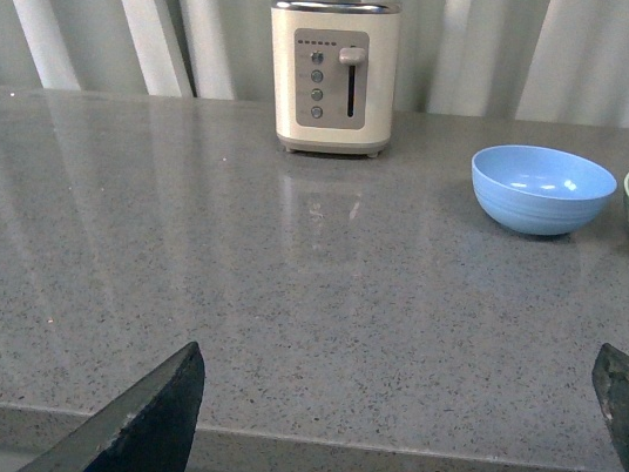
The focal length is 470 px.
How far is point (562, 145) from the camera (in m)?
0.702
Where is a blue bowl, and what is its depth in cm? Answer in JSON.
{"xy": [555, 181], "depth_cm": 49.8}
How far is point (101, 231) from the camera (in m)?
0.434
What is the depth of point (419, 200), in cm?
51.3
